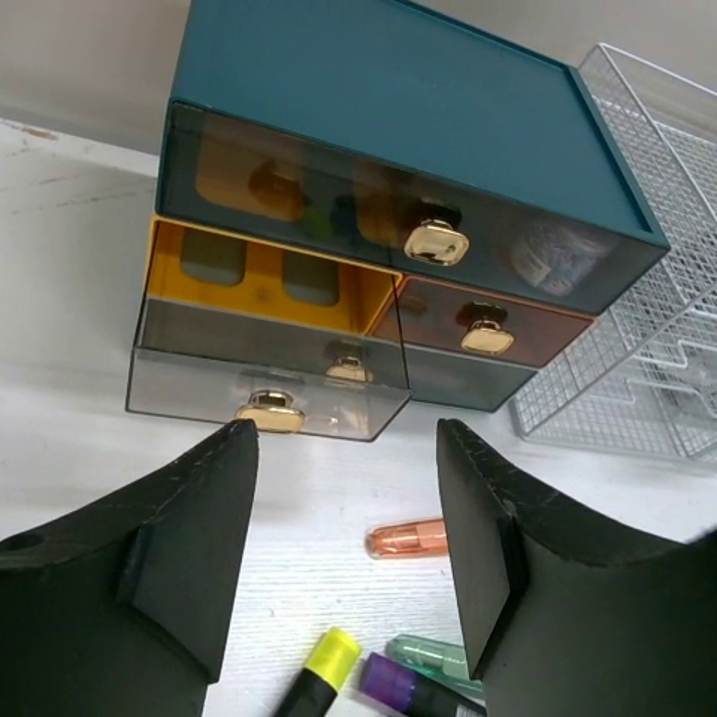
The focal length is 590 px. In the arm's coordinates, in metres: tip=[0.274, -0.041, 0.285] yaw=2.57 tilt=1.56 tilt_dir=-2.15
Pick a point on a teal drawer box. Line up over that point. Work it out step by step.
Teal drawer box: at (383, 133)
Where the gripper would land: (191, 658)
Offset right in the image: about 0.036 m
Offset up in the image: about 0.236 m
Image right, in the arm's axes = (cos(yaw), sin(yaw)) = (cos(2.57), sin(2.57)) = (-0.841, 0.541)
Image up, in the arm's axes = (-sin(yaw), cos(yaw)) = (-0.541, -0.841)
Move = offset right * image right + offset up * image up = 0.036 * (-0.841, 0.541) + 0.236 * (-0.541, -0.841) = (-0.158, -0.179) m
Goal = tip + move = (0.274, -0.041) + (-0.158, -0.179) = (0.116, -0.220) m
Distance to move = sqrt((-0.158)^2 + (-0.179)^2) = 0.239 m
Already lined up (within 0.02 m)? 0.239 >= 0.02, so no
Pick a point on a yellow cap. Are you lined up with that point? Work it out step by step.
Yellow cap: at (333, 657)
Where the gripper would land: (191, 658)
Offset right in the image: about 0.087 m
Offset up in the image: about 0.004 m
Image right, in the arm's axes = (cos(yaw), sin(yaw)) = (cos(2.57), sin(2.57)) = (-0.841, 0.541)
Image up, in the arm's axes = (-sin(yaw), cos(yaw)) = (-0.541, -0.841)
Move = offset right * image right + offset up * image up = 0.087 * (-0.841, 0.541) + 0.004 * (-0.541, -0.841) = (-0.075, 0.044) m
Goal = tip + move = (0.274, -0.041) + (-0.075, 0.044) = (0.199, 0.003) m
Distance to move = sqrt((-0.075)^2 + 0.044^2) = 0.087 m
Lined up (within 0.02 m)? 0.087 >= 0.02, so no
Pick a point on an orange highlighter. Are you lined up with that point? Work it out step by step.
Orange highlighter: at (423, 538)
Where the gripper would land: (191, 658)
Offset right in the image: about 0.158 m
Offset up in the image: about 0.093 m
Image right, in the arm's axes = (cos(yaw), sin(yaw)) = (cos(2.57), sin(2.57)) = (-0.841, 0.541)
Image up, in the arm's axes = (-sin(yaw), cos(yaw)) = (-0.541, -0.841)
Move = offset right * image right + offset up * image up = 0.158 * (-0.841, 0.541) + 0.093 * (-0.541, -0.841) = (-0.183, 0.007) m
Goal = tip + move = (0.274, -0.041) + (-0.183, 0.007) = (0.091, -0.034) m
Distance to move = sqrt((-0.183)^2 + 0.007^2) = 0.183 m
Lined up (within 0.02 m)? 0.183 >= 0.02, so no
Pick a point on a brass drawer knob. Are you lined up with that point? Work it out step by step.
Brass drawer knob: at (274, 411)
Where the gripper would land: (191, 658)
Offset right in the image: about 0.009 m
Offset up in the image: about 0.100 m
Image right, in the arm's axes = (cos(yaw), sin(yaw)) = (cos(2.57), sin(2.57)) = (-0.841, 0.541)
Image up, in the arm's axes = (-sin(yaw), cos(yaw)) = (-0.541, -0.841)
Move = offset right * image right + offset up * image up = 0.009 * (-0.841, 0.541) + 0.100 * (-0.541, -0.841) = (-0.062, -0.079) m
Goal = tip + move = (0.274, -0.041) + (-0.062, -0.079) = (0.212, -0.120) m
Distance to move = sqrt((-0.062)^2 + (-0.079)^2) = 0.100 m
Lined up (within 0.02 m)? 0.100 >= 0.02, so no
